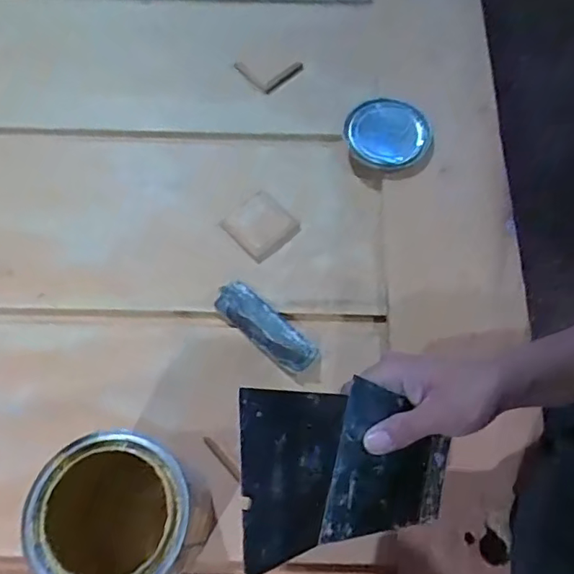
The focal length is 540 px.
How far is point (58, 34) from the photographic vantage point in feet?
2.165

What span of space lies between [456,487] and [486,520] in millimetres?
35

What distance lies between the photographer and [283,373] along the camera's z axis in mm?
507

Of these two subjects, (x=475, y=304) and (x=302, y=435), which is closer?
(x=302, y=435)

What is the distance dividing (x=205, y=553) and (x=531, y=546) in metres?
0.257

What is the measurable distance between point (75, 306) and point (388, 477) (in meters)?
0.342

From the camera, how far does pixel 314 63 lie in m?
0.680

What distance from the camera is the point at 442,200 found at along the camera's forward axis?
57.4cm

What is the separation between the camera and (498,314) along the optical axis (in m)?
0.521

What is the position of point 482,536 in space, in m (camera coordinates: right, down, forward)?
(0.162, 0.206, 0.449)

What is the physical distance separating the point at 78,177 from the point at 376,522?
44.2 centimetres

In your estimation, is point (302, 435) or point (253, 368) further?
point (253, 368)

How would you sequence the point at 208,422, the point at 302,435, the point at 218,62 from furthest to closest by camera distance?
1. the point at 218,62
2. the point at 208,422
3. the point at 302,435

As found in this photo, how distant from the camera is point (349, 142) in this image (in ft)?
1.939

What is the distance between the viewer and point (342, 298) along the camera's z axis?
1.785ft

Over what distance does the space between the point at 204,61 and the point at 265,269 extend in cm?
27.9

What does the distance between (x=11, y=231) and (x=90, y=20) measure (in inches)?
10.98

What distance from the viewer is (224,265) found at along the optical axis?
56.0 centimetres

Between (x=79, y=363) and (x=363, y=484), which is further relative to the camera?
(x=79, y=363)

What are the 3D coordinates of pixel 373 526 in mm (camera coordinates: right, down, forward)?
(59, 165, 374)

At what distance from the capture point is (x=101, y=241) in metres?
0.575

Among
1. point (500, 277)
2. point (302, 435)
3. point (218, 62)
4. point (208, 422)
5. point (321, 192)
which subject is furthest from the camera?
point (218, 62)

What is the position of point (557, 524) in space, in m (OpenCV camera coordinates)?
(0.200, 0.176, 0.402)
